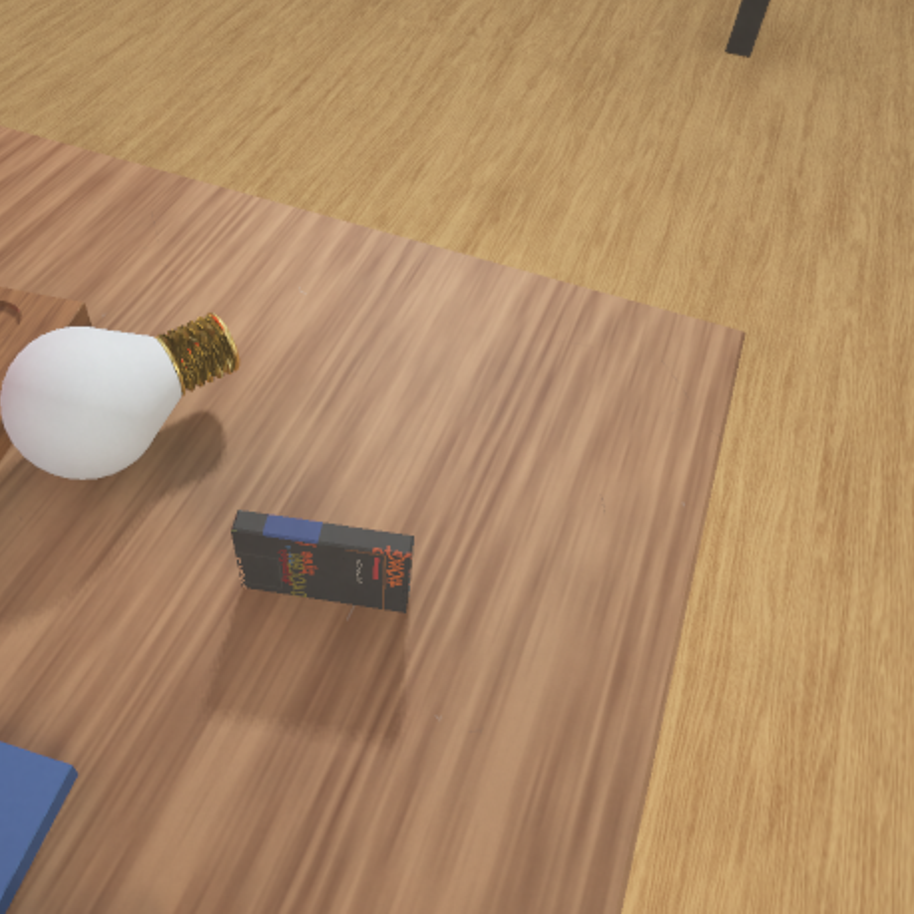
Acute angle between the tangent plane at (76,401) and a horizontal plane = 42 degrees
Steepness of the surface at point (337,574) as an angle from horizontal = 90 degrees
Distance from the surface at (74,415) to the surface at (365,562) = 0.111 meters
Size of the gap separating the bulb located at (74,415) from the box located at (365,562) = 0.054 meters
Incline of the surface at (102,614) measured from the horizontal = 0 degrees
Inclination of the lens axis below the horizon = 51 degrees
